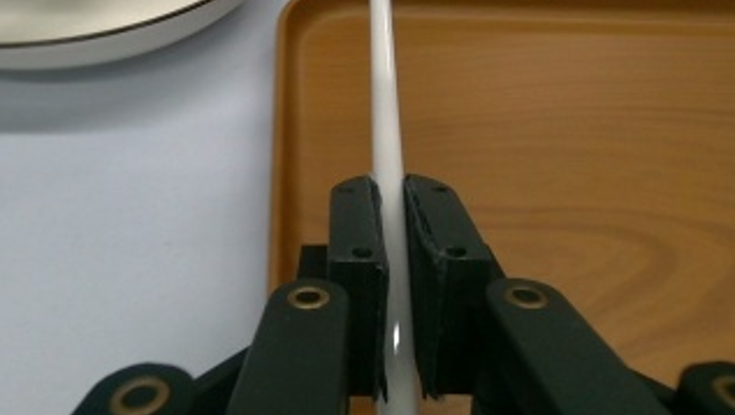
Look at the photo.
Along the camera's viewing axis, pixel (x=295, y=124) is 0.171 m out.
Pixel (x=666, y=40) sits 0.223 m from the camera.
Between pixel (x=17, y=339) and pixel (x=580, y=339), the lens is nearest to pixel (x=580, y=339).
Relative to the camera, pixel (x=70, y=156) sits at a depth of 0.159 m.
